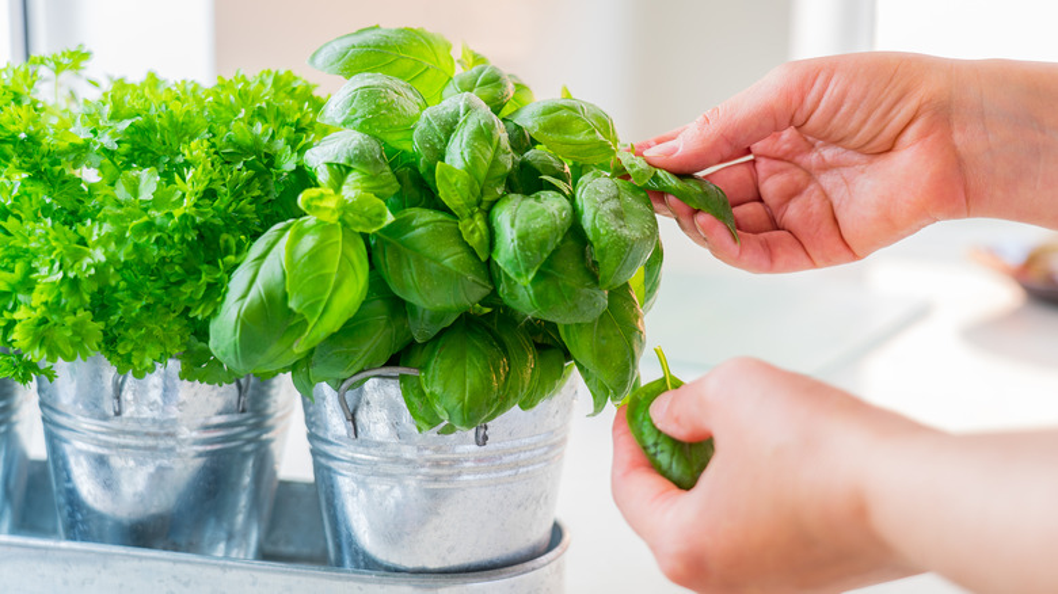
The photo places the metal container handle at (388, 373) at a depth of 68.9 cm.
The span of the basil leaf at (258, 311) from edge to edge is 3.7 cm.
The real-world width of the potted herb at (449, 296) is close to 18.1 cm.
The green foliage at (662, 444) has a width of 3.2 cm.
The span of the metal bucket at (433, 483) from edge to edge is 11.5 cm.
